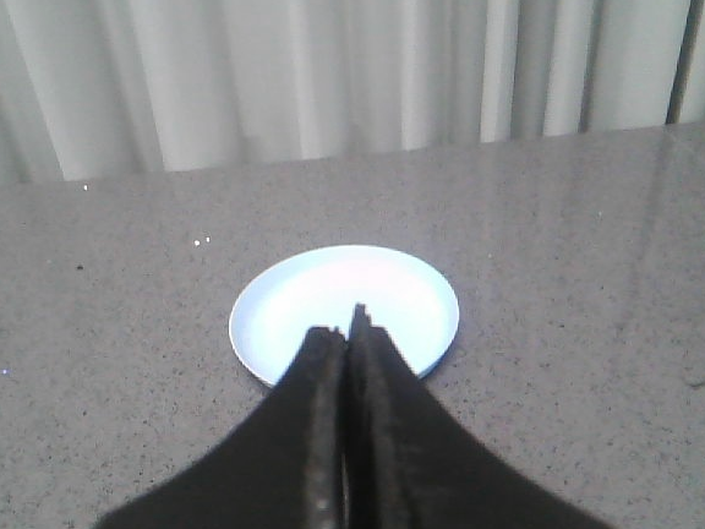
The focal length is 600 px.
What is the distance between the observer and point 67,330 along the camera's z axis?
1.734 feet

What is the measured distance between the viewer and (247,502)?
6.4cm

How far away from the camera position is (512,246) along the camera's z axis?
0.58 meters

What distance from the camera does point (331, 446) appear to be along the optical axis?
0.256ft

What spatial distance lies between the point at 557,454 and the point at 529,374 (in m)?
0.07

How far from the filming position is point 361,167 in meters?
0.75

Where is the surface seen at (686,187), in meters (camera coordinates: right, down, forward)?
(0.357, -0.082, 0.646)

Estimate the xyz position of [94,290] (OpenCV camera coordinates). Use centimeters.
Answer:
(-24.4, 2.5, 57.3)

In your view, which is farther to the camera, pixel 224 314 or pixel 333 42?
pixel 333 42

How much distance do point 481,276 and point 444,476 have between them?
19.25 inches

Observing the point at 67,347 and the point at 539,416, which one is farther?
the point at 67,347

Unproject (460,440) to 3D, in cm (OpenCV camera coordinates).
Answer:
(1.4, 2.3, 8.0)

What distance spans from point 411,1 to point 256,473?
689mm

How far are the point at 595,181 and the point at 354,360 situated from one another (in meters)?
0.63

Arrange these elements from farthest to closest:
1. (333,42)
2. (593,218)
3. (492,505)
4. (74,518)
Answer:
(333,42) → (593,218) → (74,518) → (492,505)

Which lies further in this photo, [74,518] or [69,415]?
[69,415]

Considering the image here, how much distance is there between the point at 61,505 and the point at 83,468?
2.7 cm

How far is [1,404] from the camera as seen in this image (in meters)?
0.46

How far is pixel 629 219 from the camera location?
60.2 centimetres

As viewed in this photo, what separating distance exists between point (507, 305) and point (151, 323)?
1.007 ft

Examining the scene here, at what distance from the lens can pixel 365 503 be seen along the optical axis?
0.281ft

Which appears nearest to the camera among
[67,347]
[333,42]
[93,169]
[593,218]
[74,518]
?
[74,518]

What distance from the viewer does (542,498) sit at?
67 mm
